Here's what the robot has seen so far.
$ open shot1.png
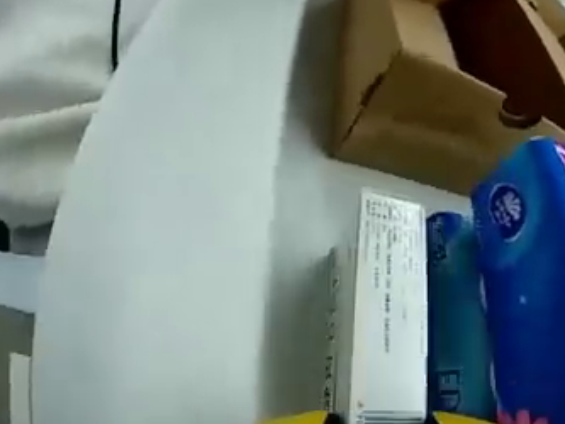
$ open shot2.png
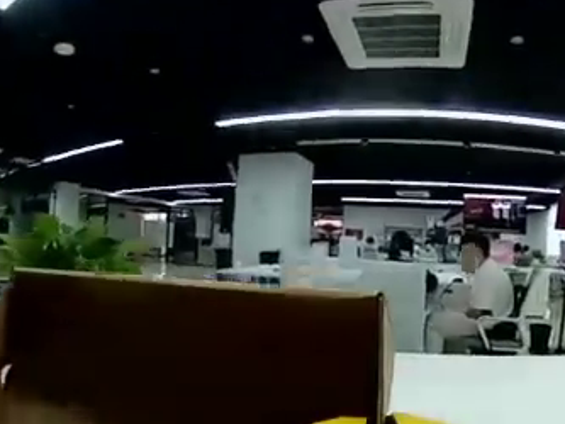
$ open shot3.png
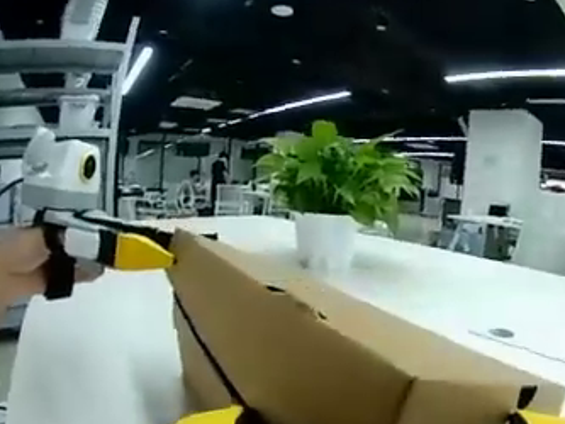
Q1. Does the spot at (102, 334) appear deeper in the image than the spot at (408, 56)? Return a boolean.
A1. False

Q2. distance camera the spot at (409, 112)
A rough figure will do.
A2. 514 cm

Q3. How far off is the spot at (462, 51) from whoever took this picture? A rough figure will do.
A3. 307 cm

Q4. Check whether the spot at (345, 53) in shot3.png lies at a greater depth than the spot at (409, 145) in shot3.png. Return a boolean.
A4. False

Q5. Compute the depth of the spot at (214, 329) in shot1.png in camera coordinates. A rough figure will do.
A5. 16 cm

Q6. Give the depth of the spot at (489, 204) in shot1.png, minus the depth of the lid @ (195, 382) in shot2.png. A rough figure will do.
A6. -3 cm

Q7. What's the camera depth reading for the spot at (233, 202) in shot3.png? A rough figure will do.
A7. 549 cm

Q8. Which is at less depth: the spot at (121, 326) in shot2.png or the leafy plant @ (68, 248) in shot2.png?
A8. The spot at (121, 326) in shot2.png

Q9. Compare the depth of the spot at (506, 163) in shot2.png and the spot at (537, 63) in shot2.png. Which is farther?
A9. The spot at (506, 163) in shot2.png

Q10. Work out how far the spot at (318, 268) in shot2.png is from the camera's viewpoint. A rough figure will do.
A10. 110 cm

